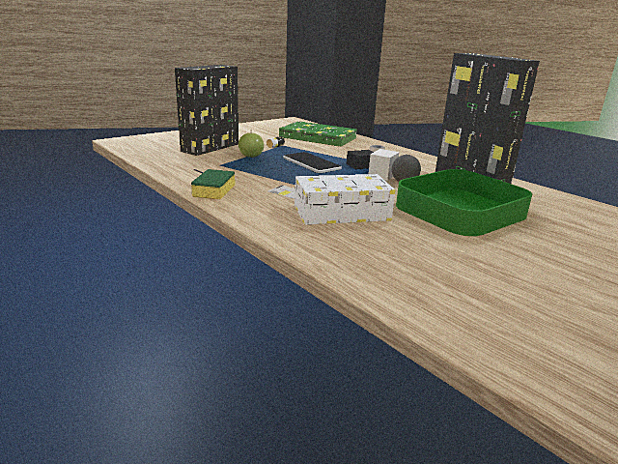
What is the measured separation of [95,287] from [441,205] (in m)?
1.42

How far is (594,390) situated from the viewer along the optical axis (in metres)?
0.50

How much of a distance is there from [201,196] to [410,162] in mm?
465

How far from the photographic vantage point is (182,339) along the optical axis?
152.7 centimetres

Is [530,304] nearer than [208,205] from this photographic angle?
Yes

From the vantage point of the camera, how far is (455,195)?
1033mm

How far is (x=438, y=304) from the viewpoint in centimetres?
63.5

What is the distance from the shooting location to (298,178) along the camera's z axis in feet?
2.97

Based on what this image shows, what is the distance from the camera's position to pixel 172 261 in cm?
200.1

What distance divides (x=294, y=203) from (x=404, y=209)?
0.22 m

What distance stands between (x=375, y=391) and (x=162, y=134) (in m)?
0.98

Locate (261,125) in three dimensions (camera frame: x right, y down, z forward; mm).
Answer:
(-163, -364, 1621)

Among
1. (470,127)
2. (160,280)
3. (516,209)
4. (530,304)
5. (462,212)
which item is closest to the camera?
(530,304)

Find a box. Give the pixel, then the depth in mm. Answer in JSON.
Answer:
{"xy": [486, 114], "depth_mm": 1022}

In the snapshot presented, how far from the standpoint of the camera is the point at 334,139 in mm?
1396

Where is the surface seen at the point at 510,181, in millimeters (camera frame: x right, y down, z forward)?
(446, -112, 1052)

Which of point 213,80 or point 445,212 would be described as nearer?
point 445,212

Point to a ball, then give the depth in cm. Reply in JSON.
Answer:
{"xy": [406, 167], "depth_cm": 106.3}

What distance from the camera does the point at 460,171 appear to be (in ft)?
3.47
